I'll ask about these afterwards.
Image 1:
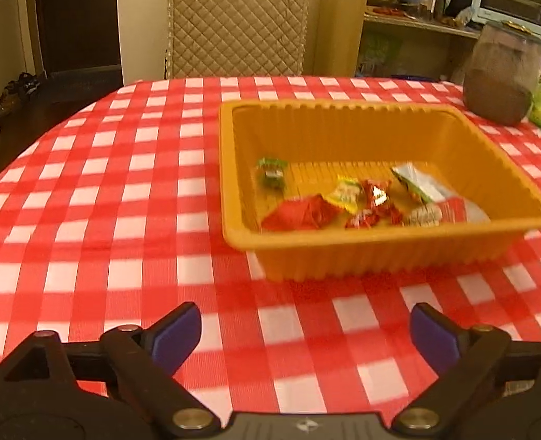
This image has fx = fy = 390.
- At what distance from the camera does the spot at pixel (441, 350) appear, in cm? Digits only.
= 10.6
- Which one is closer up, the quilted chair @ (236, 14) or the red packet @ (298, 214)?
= red packet
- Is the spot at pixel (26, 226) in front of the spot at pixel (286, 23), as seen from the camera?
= Yes
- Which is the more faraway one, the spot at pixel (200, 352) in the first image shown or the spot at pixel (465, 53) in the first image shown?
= spot at pixel (465, 53) in the first image shown
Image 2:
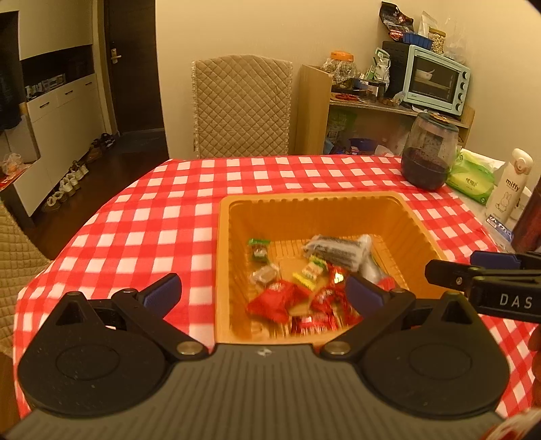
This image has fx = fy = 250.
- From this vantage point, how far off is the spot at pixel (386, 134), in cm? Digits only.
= 128.8
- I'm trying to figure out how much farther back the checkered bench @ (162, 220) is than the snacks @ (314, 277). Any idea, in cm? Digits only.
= 9.1
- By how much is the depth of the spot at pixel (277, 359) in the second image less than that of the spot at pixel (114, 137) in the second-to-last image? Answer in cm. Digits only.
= 37.6
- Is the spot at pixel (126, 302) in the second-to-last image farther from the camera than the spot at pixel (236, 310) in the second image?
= Yes
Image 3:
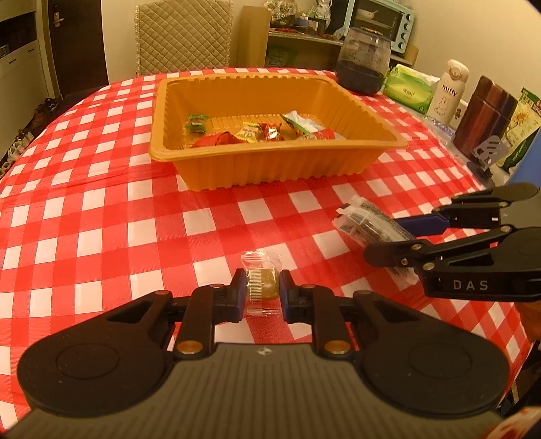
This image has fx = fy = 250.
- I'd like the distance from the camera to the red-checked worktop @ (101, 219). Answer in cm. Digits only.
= 21.0
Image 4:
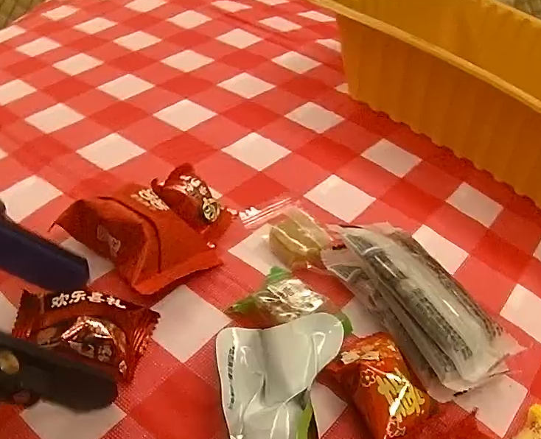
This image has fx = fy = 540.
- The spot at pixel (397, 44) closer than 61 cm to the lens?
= Yes
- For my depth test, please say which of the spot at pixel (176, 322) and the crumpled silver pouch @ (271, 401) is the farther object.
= spot at pixel (176, 322)
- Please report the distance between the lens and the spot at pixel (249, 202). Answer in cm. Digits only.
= 26.3
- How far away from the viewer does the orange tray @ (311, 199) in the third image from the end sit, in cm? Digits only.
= 33.9
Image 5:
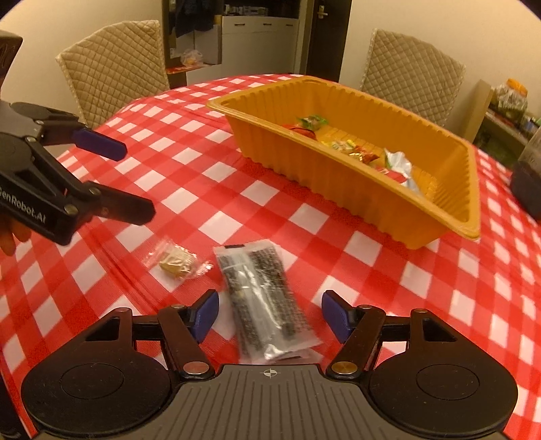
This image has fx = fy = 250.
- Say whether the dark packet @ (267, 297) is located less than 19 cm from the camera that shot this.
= Yes
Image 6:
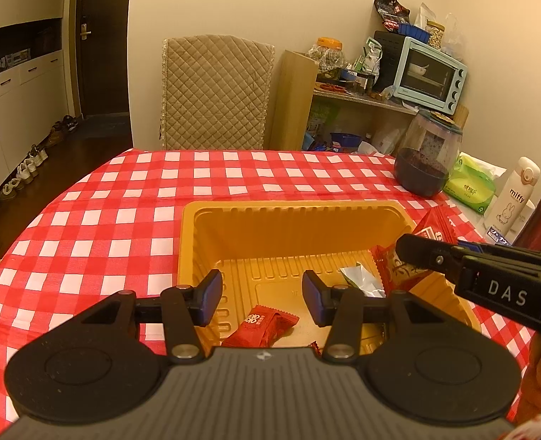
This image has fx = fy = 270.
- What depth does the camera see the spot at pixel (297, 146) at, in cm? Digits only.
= 99.7
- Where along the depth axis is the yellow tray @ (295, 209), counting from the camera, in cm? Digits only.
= 29.0
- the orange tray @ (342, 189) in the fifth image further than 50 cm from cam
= No
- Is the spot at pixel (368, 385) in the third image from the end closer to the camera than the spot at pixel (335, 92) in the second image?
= Yes
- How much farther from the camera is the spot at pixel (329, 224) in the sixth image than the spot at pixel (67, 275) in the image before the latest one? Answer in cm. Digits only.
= 14.5
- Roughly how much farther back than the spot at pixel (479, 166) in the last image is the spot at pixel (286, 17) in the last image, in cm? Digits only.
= 46.4
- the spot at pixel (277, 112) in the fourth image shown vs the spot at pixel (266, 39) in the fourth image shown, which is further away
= spot at pixel (266, 39) in the fourth image shown
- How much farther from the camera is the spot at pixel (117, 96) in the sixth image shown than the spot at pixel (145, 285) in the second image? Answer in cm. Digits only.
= 197.9
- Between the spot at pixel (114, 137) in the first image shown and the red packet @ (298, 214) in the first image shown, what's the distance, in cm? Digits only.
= 26.6
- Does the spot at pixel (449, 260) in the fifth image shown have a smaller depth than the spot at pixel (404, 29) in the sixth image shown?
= Yes
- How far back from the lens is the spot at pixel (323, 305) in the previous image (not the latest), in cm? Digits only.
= 13.2
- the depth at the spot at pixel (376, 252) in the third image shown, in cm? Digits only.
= 17.2
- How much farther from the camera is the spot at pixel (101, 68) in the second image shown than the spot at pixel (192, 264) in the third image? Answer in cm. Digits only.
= 184.5
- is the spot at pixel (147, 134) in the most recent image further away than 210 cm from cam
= No
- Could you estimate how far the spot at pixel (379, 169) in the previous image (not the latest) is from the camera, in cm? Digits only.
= 20.9
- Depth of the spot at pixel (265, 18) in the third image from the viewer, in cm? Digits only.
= 76.9
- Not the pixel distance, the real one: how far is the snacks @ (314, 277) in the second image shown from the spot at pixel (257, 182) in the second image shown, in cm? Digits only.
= 24.6
